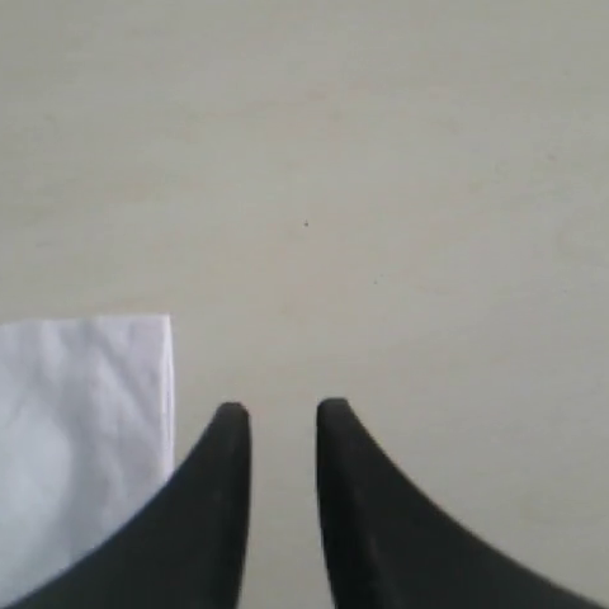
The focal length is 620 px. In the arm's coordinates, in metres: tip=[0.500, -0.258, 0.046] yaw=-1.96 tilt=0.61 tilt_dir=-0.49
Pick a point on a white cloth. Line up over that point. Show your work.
White cloth: pixel (28, 432)
Where the gripper would land: (274, 448)
Gap right in the image ≈ -0.066 m
Gap up in the image ≈ 0.004 m
Image right, in the arm's axes = (cos(yaw), sin(yaw)) = (cos(-1.96), sin(-1.96)) = (-0.379, -0.925)
Image up, in the arm's axes = (-sin(yaw), cos(yaw)) = (0.925, -0.379)
Move = gap right × image right + gap up × image up = -0.066 × (-0.379, -0.925) + 0.004 × (0.925, -0.379) = (0.029, 0.060) m
Goal = tip + move = (0.500, -0.258) + (0.029, 0.060) = (0.529, -0.198) m
Length of the move = √(0.029² + 0.060²) = 0.067 m
Already lined up (within 0.02 m)? 0.067 ≥ 0.02, so no
